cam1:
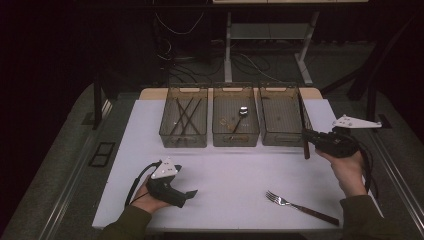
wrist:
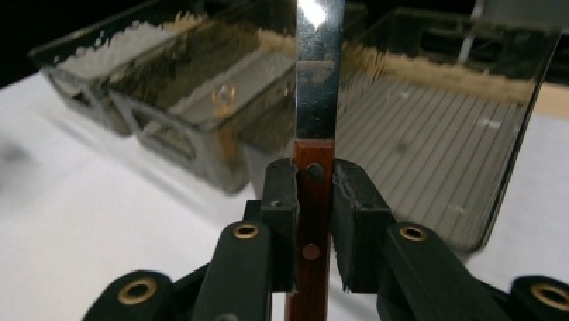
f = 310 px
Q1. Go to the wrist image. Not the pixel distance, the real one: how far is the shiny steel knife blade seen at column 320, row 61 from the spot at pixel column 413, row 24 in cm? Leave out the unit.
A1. 31.3

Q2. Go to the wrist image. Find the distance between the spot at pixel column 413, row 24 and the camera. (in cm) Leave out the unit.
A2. 34.0

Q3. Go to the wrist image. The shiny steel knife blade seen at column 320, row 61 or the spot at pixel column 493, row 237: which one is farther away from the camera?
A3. spot at pixel column 493, row 237

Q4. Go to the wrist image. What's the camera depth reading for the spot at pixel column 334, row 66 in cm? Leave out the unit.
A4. 8.5

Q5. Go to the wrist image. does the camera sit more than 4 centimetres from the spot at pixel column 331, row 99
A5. Yes.

